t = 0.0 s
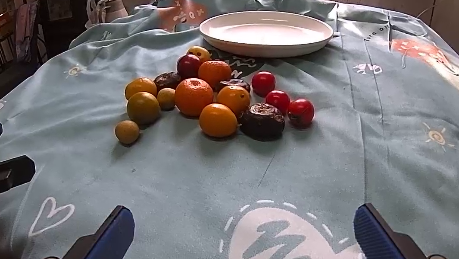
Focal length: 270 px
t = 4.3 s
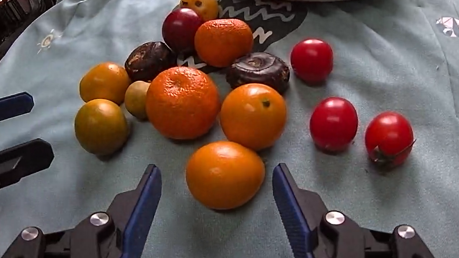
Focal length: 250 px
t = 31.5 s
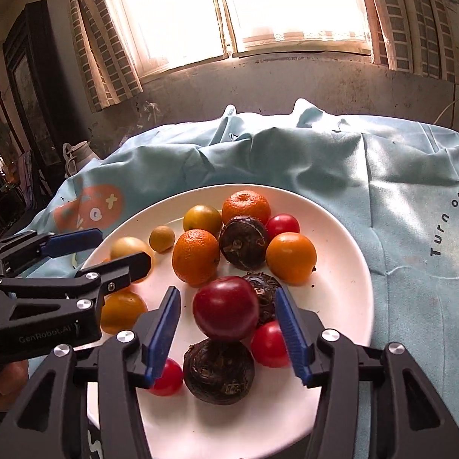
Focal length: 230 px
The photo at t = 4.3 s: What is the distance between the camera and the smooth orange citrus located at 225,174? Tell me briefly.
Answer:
0.114 m, roughly.
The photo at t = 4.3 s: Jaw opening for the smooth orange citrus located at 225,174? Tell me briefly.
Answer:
Around 0.037 m across.
